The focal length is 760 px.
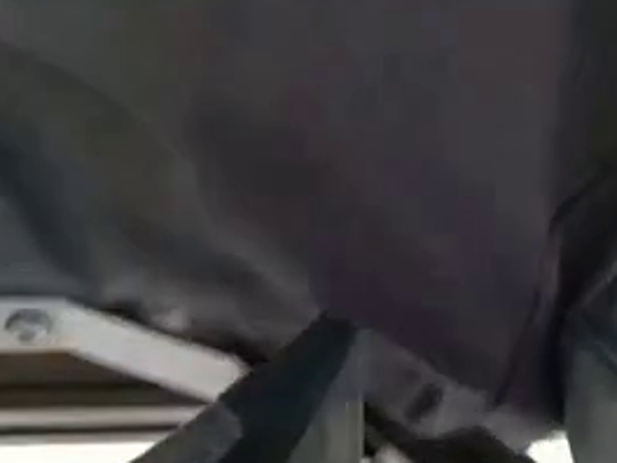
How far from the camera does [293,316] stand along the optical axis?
143 millimetres

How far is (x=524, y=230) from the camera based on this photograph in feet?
0.399

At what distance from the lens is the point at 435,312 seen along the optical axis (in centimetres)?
12.6

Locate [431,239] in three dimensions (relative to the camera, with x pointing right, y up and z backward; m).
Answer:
(0.021, -0.001, -0.125)

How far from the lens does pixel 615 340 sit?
89mm

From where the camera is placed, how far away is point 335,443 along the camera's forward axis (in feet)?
0.263

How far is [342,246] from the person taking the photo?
0.423ft

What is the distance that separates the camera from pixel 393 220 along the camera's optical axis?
0.413ft

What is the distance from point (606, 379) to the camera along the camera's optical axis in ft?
0.271

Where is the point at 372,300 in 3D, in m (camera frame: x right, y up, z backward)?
(0.011, -0.012, -0.129)

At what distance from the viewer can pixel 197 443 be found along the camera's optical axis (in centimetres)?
6.9

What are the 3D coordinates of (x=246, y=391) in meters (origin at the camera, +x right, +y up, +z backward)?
(-0.006, -0.016, -0.079)
